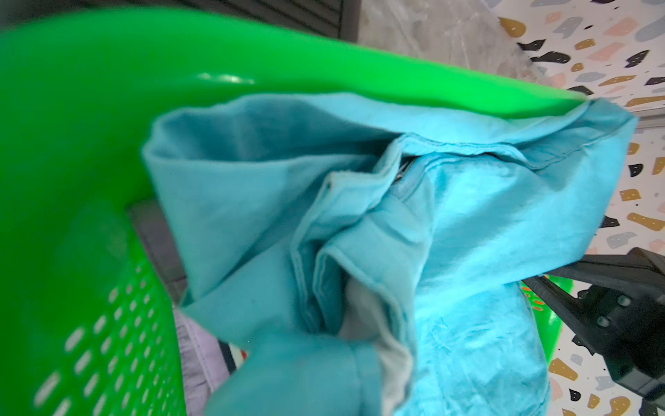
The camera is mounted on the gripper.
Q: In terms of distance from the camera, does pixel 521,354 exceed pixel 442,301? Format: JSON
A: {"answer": true}
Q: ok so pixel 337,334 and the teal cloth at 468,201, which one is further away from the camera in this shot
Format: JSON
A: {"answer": "teal cloth at 468,201"}
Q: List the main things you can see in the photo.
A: A bright green basket, a light blue garment, some other fabric, part of a black gripper, and a surface with a terrazzo-like pattern.
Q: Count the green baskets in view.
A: There is one green basket.
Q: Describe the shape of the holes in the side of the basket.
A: Small rounded rectangles
